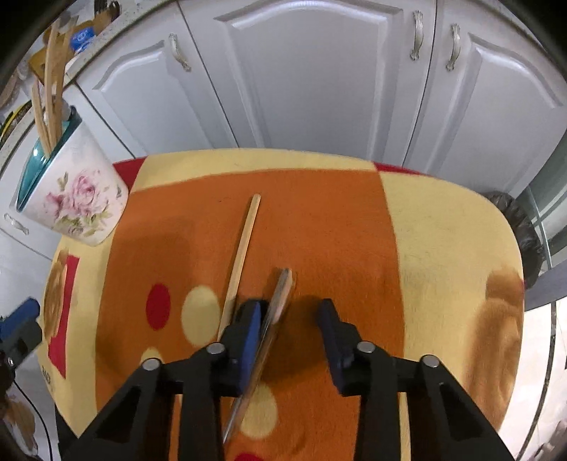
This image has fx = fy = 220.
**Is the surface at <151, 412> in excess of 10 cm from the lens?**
no

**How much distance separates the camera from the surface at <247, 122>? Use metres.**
Estimated at 0.465 m.

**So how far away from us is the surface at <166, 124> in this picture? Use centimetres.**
The depth is 48.3 cm.

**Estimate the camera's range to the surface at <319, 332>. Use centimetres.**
Looks like 12.1 cm.

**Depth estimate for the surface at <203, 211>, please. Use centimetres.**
Around 16.8 cm.

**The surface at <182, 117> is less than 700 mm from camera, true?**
yes

